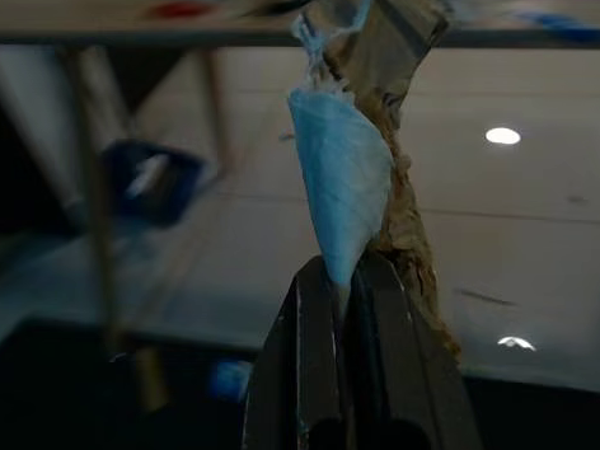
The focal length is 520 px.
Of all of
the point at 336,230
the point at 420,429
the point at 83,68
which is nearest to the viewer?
the point at 420,429

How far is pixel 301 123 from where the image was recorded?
104mm

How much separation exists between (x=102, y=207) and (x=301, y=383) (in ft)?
2.734

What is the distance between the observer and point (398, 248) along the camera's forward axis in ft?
0.365

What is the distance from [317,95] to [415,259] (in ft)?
0.137

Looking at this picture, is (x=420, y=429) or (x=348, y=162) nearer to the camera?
(x=420, y=429)

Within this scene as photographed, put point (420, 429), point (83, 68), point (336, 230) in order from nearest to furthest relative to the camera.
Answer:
point (420, 429) < point (336, 230) < point (83, 68)

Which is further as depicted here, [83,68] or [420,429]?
[83,68]

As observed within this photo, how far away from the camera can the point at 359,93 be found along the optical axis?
0.118 meters

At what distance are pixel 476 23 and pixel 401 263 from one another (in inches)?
16.60

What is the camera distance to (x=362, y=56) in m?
0.121

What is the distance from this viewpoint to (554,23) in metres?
0.444

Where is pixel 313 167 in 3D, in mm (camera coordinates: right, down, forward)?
(3, -11, 100)

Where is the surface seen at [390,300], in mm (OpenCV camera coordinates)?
(15, 12, 86)

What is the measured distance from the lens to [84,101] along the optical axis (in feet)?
2.547

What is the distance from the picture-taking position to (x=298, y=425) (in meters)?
0.069

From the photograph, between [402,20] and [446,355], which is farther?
[402,20]

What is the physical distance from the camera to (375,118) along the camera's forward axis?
0.390 ft

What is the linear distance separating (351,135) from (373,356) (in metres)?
0.043

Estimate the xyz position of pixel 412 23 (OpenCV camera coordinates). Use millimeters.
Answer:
(28, -51, 126)

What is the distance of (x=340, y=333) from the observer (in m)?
0.085

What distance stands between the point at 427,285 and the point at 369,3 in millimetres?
69
